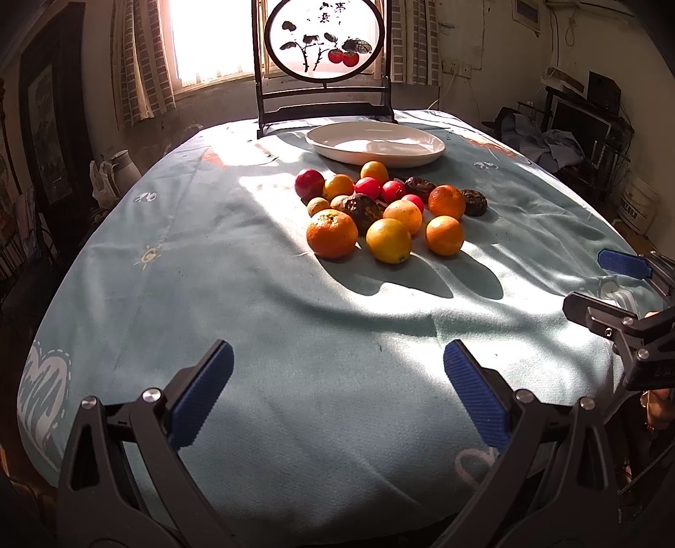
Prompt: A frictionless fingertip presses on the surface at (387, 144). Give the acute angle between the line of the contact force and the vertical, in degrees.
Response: 1 deg

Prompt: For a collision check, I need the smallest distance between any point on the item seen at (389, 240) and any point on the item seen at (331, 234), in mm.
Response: 9 millimeters

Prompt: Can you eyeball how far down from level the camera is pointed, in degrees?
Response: 46 deg

